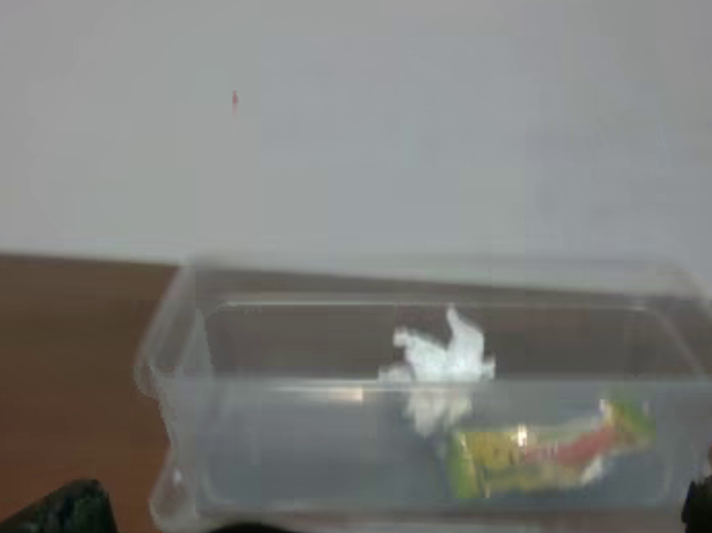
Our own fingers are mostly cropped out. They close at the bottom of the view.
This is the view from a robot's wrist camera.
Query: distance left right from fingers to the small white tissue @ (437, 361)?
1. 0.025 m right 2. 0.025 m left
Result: 1.
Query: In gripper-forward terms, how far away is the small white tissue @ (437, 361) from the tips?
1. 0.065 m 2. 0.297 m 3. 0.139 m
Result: 2.
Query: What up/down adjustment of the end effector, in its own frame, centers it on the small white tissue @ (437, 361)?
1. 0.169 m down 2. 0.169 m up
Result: 1.
